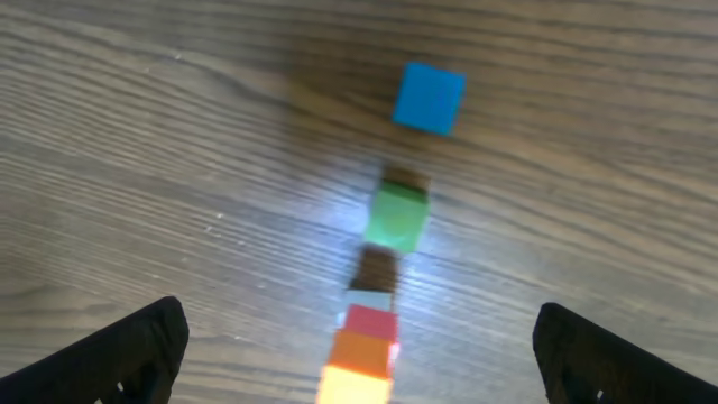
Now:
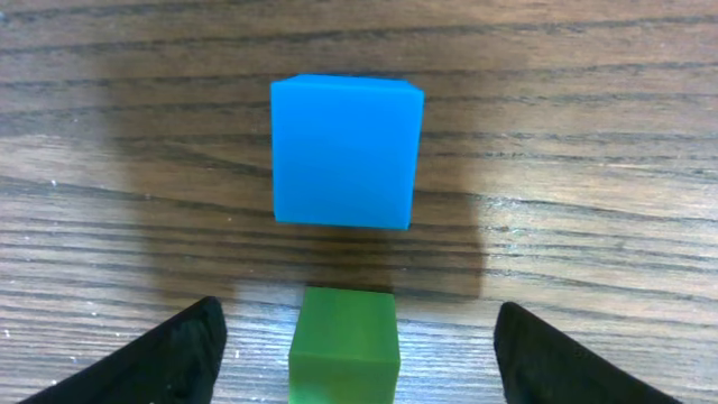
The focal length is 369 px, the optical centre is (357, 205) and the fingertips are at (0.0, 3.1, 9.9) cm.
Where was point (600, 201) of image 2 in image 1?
[542, 161]
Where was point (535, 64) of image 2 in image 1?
[516, 85]
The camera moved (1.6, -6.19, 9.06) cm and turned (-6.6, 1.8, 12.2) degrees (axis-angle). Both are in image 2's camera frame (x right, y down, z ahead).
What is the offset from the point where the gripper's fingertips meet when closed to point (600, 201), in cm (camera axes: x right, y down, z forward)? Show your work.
In image 1: (542, 161)
Lens distortion: small
Corrected for the turn = (542, 161) rotated by (6.6, -1.8, -12.2) degrees = (514, 81)
Disparity in y = 81 − 201 = -120 px
Pixels from centre = 81 − 205 = -124 px
Depth = (focal length × move down − pixels from centre × move ahead) / disparity = (369 × (-6.19) − (-124) × 9.06) / (-120) = (-2284.11 − (-1123.44)) / (-120) = -1160.67 / (-120) = 9.7 cm
Right of the camera = (x − centre x) × depth / focal length = (600 − 357) × 9.7 / 369 = 6.4 cm
Down from the camera = (y − centre y) × depth / focal length = (201 − 205) × 9.7 / 369 = -0.1 cm
From the fingertips = (right, down, depth) − fingertips = (6.4, -0.1, 9.7) − (0.0, 3.1, 9.9) = (6.4, -3.2, -0.2) cm
If I closed now, would that point be between the fingertips? no
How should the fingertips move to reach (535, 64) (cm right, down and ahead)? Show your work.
In image 1: (516, 85)
Lens distortion: small
Corrected for the turn = (516, 85) rotated by (6.6, -1.8, -12.2) degrees = (476, 6)
Disparity in x = 476 − 535 = -59 px
Pixels from centre = 476 − 357 = 119 px
Depth = (focal length × move right − pixels from centre × move ahead) / disparity = (369 × 1.6 − 119 × 9.06) / (-59) = (590.4 − 1078.14) / (-59) = -487.74 / (-59) = 8.3 cm
Right of the camera = (x − centre x) × depth / focal length = (535 − 357) × 8.3 / 369 = 4.0 cm
Down from the camera = (y − centre y) × depth / focal length = (64 − 205) × 8.3 / 369 = -3.2 cm
From the fingertips = (right, down, depth) − fingertips = (4.0, -3.2, 8.3) − (0.0, 3.1, 9.9) = (4.0, -6.3, -1.6) cm
If I closed now, would that point be between the fingertips? no
